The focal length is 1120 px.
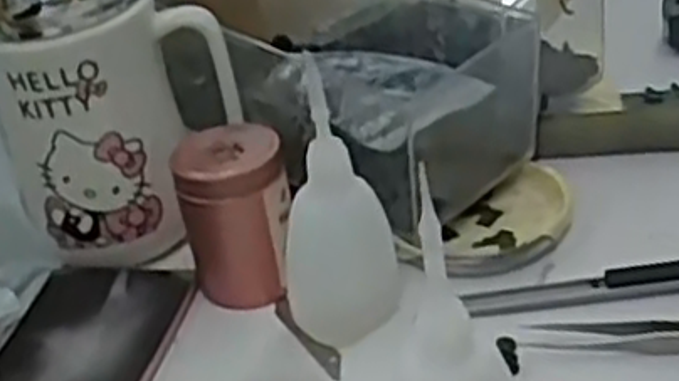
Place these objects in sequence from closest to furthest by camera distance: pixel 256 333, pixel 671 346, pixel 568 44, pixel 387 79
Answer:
pixel 671 346 < pixel 256 333 < pixel 387 79 < pixel 568 44

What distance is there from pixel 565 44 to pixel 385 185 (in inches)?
6.99

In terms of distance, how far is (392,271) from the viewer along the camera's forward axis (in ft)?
1.446

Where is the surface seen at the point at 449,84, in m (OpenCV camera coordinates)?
(0.049, -0.047, 0.501)

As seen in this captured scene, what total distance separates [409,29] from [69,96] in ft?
0.571

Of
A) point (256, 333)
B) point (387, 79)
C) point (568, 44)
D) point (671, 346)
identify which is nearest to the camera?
point (671, 346)

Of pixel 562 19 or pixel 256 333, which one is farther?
pixel 562 19

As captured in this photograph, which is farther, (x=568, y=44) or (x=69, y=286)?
(x=568, y=44)

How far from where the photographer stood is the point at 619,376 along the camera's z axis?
0.412 meters

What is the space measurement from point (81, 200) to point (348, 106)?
0.121m

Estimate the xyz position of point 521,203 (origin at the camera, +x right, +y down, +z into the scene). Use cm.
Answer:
(8.1, 0.6, 50.1)

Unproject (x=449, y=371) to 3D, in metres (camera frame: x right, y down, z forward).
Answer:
(0.032, 0.052, 0.324)

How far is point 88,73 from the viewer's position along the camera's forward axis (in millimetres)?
453

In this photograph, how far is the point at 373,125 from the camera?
490mm

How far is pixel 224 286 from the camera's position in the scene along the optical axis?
1.552 ft

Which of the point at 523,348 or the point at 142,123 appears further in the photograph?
the point at 142,123

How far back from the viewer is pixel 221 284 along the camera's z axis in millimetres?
473

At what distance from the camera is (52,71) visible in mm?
451

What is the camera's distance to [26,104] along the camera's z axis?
462mm

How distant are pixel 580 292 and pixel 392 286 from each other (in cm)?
7.4

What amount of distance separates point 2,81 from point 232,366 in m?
0.149

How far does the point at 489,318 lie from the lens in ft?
1.413

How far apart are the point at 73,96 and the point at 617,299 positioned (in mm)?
230
